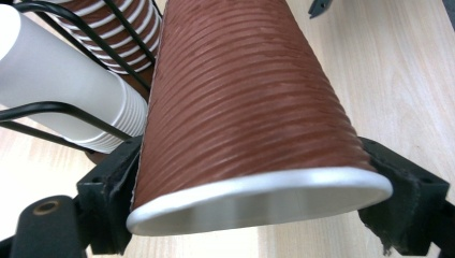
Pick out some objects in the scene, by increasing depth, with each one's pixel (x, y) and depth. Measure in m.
- white paper cup: [35, 66]; 0.141 m
- black wire cup rack: [131, 32]; 0.223 m

